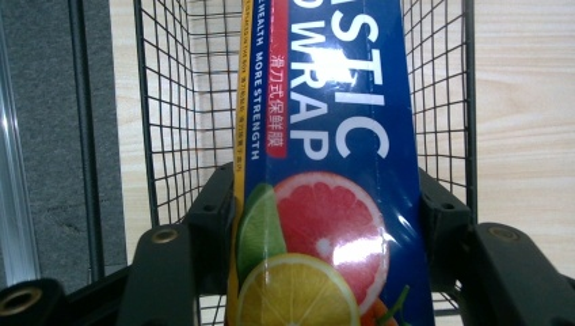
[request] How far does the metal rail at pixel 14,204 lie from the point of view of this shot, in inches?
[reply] 31.9 inches
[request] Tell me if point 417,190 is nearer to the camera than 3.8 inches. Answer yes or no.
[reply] Yes
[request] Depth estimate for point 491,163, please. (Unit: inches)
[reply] 8.5 inches
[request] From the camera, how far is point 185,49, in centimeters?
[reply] 19.4 centimeters
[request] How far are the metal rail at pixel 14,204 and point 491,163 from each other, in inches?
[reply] 42.9 inches
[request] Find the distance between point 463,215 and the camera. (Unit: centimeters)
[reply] 6.9 centimeters
